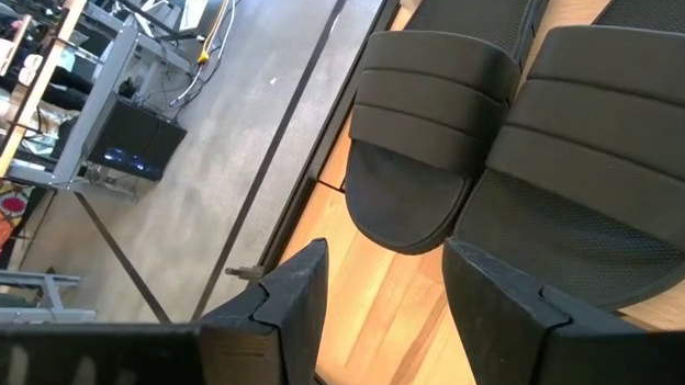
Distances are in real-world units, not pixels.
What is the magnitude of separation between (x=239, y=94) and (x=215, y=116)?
9.74 inches

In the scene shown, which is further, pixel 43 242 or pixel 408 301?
pixel 43 242

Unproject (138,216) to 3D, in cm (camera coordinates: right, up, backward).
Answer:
(-152.8, -18.2, -266.0)

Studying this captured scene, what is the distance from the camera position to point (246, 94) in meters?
2.29

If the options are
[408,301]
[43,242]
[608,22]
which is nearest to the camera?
[608,22]

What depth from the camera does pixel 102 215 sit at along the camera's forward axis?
3075 mm

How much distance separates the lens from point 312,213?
1.593ft

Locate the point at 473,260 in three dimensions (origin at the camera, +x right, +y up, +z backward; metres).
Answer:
(0.032, -0.017, -0.086)

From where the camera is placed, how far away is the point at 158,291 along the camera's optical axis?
2.19 metres

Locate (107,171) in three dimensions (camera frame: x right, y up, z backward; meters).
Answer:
(-1.865, 0.165, -2.806)

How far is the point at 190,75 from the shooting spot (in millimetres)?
2845

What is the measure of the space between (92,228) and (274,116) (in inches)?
87.76

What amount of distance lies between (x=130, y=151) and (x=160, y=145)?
0.650ft

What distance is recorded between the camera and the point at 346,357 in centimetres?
39.0

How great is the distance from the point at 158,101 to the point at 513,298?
10.408 ft

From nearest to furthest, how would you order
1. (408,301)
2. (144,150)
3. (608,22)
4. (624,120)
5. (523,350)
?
(523,350) → (624,120) → (608,22) → (408,301) → (144,150)

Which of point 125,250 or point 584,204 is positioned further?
point 125,250

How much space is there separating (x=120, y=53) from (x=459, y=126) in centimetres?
295.4

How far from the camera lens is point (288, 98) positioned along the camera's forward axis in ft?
6.67

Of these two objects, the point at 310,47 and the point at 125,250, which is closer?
the point at 310,47

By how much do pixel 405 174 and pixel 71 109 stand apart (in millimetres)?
3203

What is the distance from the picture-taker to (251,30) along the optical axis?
252.6cm

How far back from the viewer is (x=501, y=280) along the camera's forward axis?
2.94 inches
